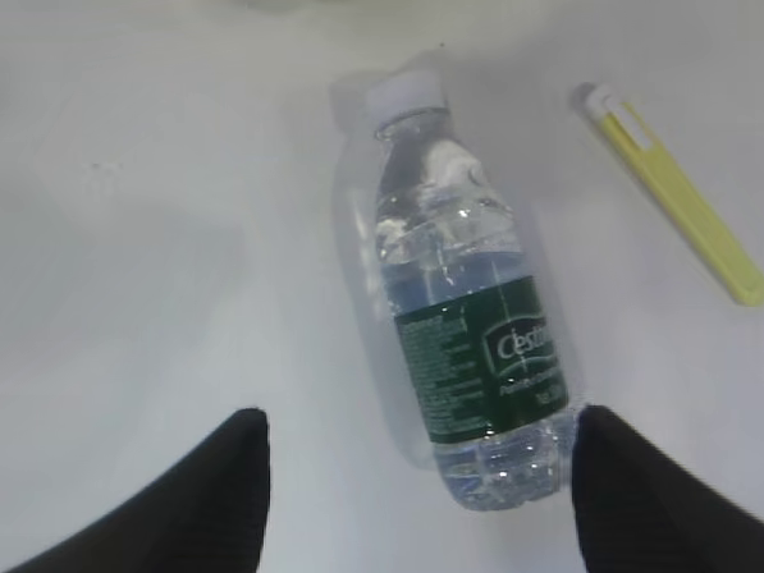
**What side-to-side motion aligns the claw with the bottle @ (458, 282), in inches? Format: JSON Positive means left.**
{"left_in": -0.6}

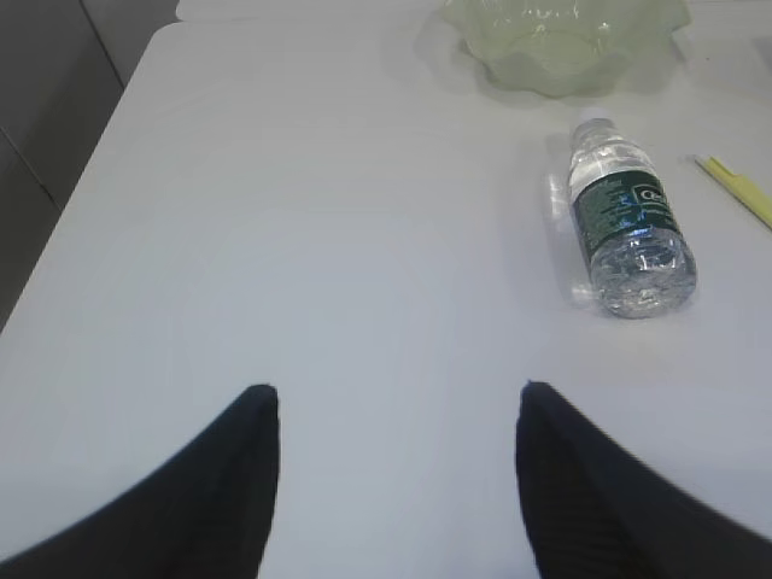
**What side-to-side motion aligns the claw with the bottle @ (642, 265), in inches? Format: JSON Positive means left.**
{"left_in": -5.9}

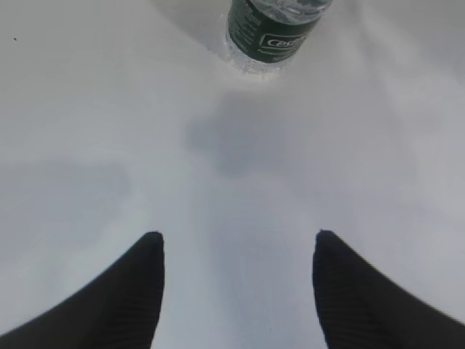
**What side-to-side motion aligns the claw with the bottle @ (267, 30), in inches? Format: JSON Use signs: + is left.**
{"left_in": -0.6}

